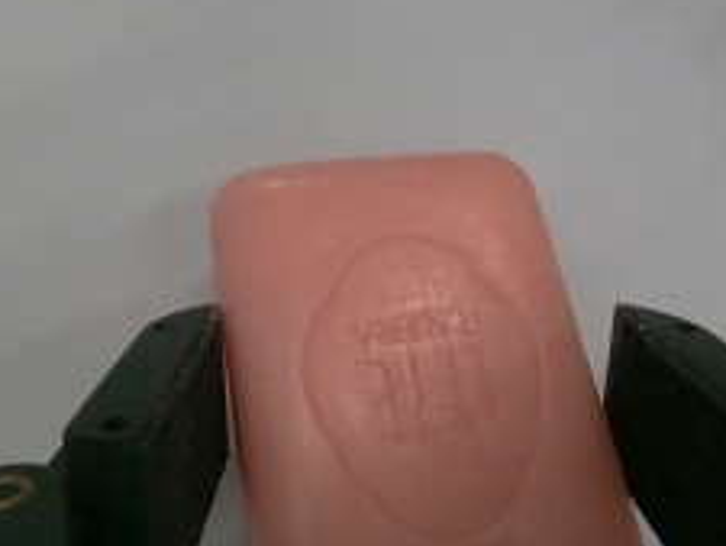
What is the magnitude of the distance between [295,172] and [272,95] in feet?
0.141

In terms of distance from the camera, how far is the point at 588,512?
0.081m

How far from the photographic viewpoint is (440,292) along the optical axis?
4.06 inches

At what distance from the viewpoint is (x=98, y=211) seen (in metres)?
0.131

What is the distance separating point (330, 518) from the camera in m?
0.090

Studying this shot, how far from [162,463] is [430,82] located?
0.110 meters

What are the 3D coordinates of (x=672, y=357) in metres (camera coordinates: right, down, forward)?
(0.036, 0.010, 0.082)

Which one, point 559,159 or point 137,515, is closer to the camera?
point 137,515

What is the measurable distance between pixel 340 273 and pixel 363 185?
0.016 metres

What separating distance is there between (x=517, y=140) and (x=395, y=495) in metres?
0.087

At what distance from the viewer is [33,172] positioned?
133 millimetres

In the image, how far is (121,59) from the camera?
0.147 m

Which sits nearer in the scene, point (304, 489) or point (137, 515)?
point (137, 515)

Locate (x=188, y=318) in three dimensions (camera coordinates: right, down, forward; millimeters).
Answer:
(-23, 6, 91)

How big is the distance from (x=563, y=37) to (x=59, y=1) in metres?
0.111

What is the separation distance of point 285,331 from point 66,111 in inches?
2.97

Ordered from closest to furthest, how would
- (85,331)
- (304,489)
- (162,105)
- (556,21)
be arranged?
(304,489), (85,331), (162,105), (556,21)

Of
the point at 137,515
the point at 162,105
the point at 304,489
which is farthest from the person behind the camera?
the point at 162,105

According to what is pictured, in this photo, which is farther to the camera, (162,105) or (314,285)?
(162,105)

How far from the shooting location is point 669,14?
0.172 m

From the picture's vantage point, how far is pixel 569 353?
90 mm

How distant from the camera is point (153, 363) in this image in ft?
0.260

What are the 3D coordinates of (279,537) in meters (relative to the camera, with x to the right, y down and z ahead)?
(-0.011, 0.035, 0.089)
